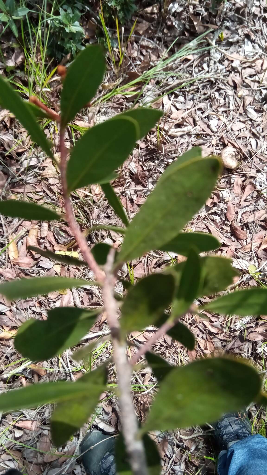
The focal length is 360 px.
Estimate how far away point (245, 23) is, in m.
0.933
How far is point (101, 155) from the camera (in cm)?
25.6
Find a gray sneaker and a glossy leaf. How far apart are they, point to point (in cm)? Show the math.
Gray sneaker: at (232, 429), depth ≈ 85.4 cm
Glossy leaf: at (202, 393), depth ≈ 19.7 cm
Offset across the image ≈ 42.2 cm
Depth offset = 85.4 − 19.7 = 65.7 cm
Straight-line distance = √(offset across the image² + depth offset²) = √(42.2² + 65.7²) = 78.1 cm
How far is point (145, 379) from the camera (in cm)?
74.6
